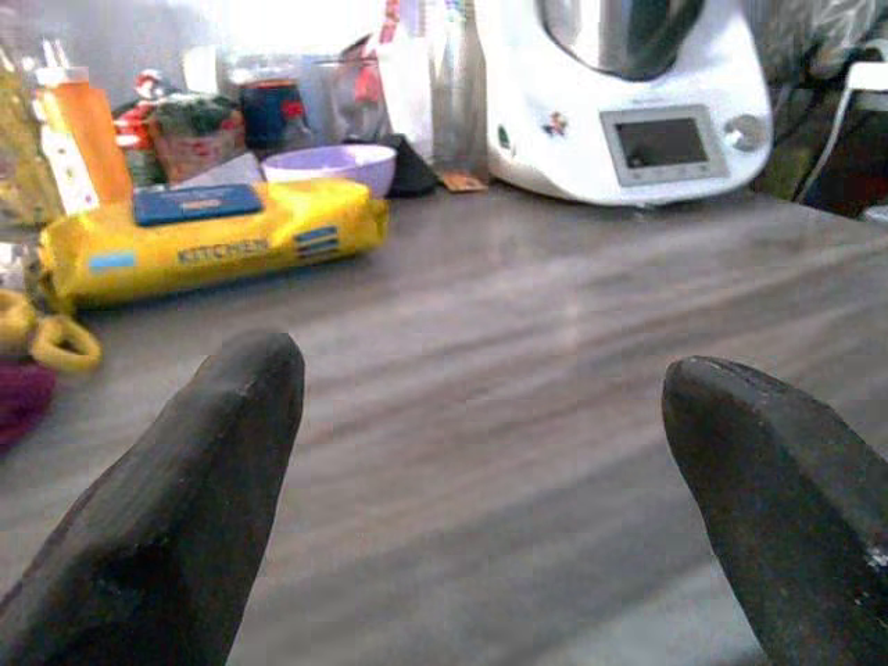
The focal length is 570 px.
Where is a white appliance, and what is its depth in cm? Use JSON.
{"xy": [584, 132], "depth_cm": 55.0}
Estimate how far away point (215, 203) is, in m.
0.442
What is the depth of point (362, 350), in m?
0.346
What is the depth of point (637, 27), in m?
0.544
